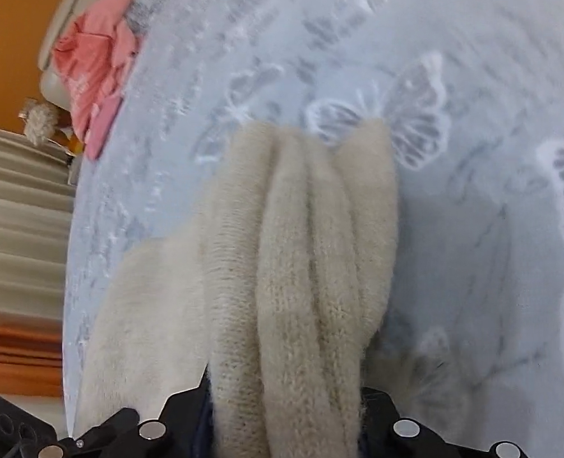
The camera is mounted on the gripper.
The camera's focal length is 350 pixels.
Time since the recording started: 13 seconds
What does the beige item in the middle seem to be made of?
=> Knitted fabric
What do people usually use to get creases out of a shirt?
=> An iron
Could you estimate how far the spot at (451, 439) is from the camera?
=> 12.0 cm
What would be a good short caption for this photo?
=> Gripper holding a beige knit
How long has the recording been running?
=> 13 seconds
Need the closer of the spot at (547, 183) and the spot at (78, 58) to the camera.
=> The spot at (547, 183)
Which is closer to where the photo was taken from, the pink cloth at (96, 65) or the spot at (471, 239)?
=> The spot at (471, 239)
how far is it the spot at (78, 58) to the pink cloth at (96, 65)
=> 16.8 cm
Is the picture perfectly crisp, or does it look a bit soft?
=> A bit soft
